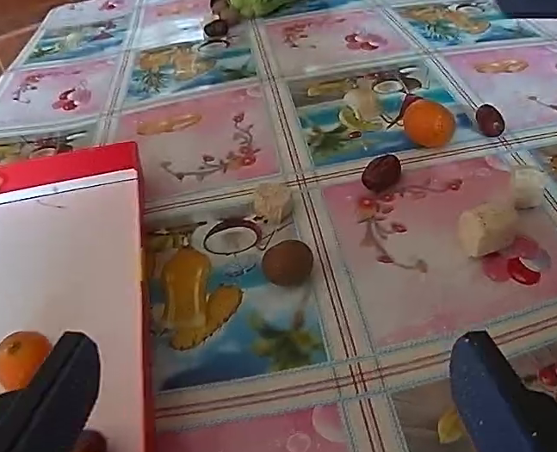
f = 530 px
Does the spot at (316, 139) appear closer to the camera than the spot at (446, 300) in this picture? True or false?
false
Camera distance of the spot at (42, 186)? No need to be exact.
The distance from the camera to the spot at (42, 186) is 35 cm.
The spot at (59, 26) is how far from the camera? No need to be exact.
The spot at (59, 26) lies at roughly 66 cm from the camera.
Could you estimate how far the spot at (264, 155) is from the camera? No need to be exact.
From the viewpoint of this photo, the spot at (264, 155) is 37 cm away.
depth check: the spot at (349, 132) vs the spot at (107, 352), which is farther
Ranking the spot at (349, 132) and the spot at (107, 352) by depth, the farther comes out as the spot at (349, 132).
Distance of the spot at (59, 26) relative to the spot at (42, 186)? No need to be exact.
Between the spot at (42, 186) and the spot at (59, 26), the distance is 42 cm.
